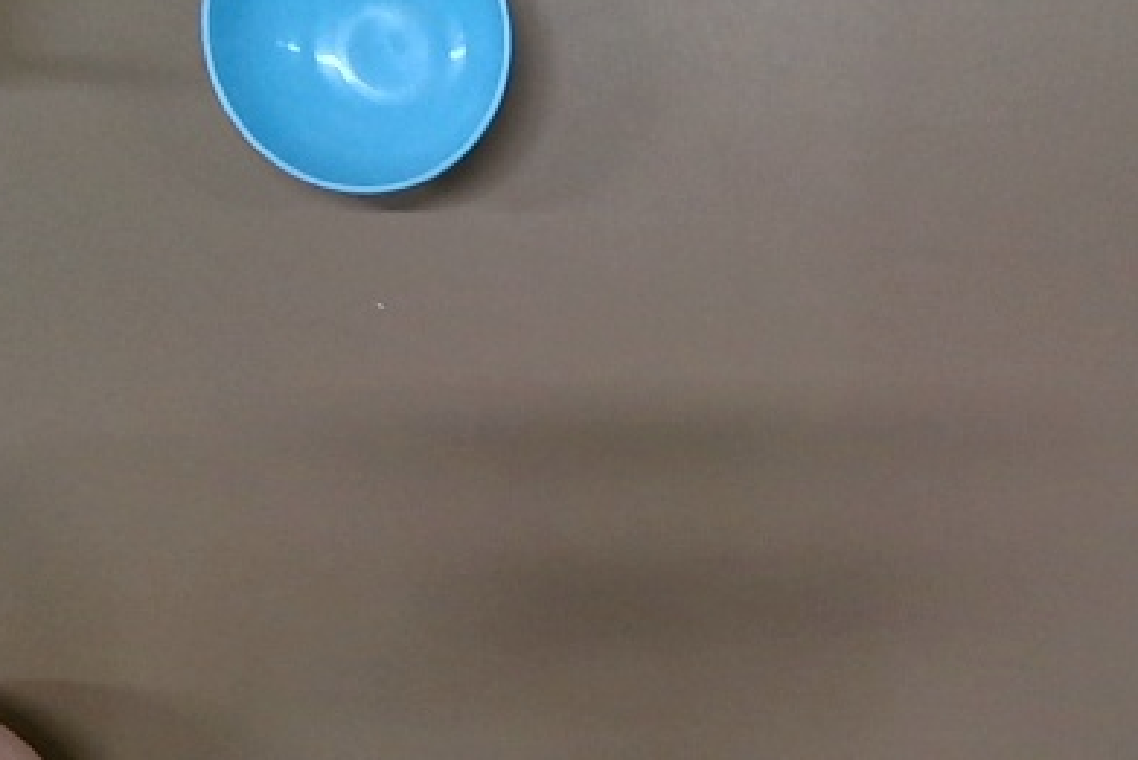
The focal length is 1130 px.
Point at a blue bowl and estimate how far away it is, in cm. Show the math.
Position in the image: (353, 7)
Opposite edges: (202, 33), (510, 33)
Span in pixels = 510 − 202 = 308 px
Physical span ≈ 13.5 cm
Depth = focal length × physical span ÷ span in pixels = 1130 × 13.5 ÷ 308 = 49.5 cm
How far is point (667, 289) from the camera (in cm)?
56.7
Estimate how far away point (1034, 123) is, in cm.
55.1
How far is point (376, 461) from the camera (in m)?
0.585
